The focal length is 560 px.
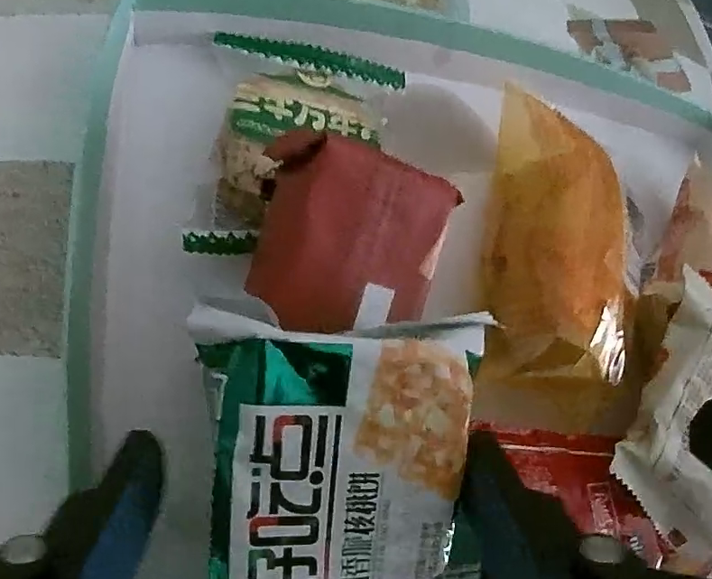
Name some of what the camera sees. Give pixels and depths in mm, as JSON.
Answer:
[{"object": "green-and-white snack packet", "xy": [336, 490], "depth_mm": 101}]

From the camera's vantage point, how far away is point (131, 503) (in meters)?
0.090

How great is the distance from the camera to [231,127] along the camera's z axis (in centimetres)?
14.5

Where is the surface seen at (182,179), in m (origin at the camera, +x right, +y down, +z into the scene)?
(-0.052, -0.033, 0.159)

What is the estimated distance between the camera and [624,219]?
16.1 centimetres

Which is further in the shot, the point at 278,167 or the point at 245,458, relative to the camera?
the point at 278,167

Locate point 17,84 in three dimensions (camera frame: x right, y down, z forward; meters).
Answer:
(-0.111, -0.070, 0.151)

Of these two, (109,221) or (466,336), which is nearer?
(466,336)

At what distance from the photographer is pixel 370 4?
168 millimetres

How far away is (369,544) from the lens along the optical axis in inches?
4.02

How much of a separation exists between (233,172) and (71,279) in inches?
2.04

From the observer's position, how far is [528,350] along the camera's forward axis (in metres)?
0.154

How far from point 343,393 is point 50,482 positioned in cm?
9.3

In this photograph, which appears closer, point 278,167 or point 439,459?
point 439,459

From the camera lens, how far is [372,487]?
0.103m

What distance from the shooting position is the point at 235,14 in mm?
162

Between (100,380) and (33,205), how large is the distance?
0.058 meters

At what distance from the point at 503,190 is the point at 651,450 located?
0.322 feet
